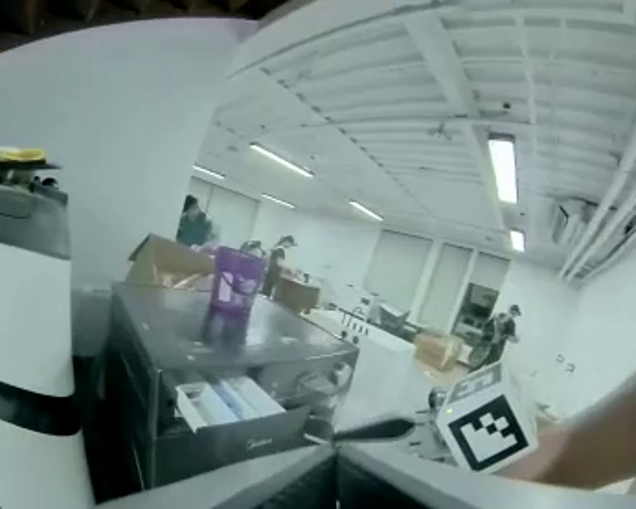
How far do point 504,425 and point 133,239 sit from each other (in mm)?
1946

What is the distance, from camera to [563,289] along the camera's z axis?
3784 mm

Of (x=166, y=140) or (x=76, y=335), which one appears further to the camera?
(x=166, y=140)

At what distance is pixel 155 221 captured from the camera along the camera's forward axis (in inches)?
67.07

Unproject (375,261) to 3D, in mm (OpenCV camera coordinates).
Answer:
(1073, 123, 5102)

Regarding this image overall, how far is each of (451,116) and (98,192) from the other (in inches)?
98.63

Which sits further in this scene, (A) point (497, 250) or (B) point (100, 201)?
(A) point (497, 250)

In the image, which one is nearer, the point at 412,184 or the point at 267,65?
the point at 267,65

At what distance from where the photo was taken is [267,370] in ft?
1.730

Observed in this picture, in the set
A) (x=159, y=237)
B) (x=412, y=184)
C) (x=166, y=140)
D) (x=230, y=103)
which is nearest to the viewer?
(x=159, y=237)

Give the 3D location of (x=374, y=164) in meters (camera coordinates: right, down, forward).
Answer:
(0.813, -1.350, 4.066)

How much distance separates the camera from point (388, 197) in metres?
4.944

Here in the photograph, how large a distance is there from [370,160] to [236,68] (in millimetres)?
2291

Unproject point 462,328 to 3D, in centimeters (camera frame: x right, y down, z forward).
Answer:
(255.3, 123.9, 440.2)

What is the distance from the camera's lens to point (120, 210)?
1.501 meters

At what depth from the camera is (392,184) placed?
4513 mm

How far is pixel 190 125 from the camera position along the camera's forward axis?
5.746ft

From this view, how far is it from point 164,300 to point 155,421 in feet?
1.328

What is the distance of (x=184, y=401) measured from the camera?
0.401 meters

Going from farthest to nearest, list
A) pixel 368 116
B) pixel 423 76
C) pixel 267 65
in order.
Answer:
pixel 368 116 > pixel 267 65 > pixel 423 76

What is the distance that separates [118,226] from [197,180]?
16.113 ft

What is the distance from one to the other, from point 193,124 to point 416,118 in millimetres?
1806

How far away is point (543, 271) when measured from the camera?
4.034m
